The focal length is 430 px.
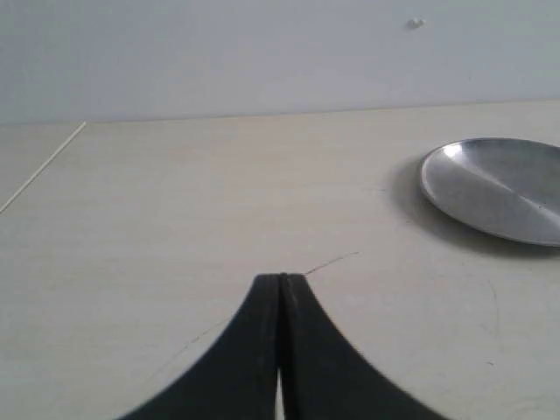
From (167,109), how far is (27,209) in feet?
0.882

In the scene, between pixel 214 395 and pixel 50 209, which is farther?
pixel 50 209

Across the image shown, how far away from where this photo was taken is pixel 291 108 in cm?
69.2

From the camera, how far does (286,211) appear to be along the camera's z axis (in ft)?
1.520

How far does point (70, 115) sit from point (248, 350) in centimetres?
72.4

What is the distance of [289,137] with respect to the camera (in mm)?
618

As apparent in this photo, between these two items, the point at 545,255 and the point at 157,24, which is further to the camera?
the point at 157,24

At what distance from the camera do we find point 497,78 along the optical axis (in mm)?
663

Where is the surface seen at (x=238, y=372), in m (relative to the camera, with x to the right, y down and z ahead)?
(-0.007, 0.030, 0.071)

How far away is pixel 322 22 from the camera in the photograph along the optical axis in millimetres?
614

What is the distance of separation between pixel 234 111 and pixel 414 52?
0.945 feet

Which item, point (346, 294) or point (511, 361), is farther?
point (346, 294)

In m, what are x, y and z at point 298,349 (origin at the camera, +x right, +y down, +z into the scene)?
(0.004, 0.029, 0.079)

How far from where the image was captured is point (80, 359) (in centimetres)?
32.3

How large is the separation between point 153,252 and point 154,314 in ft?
0.267

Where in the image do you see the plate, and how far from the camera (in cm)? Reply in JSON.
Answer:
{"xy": [499, 187], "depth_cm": 47.2}

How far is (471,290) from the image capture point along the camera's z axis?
35.0 centimetres

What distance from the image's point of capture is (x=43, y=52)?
0.641m
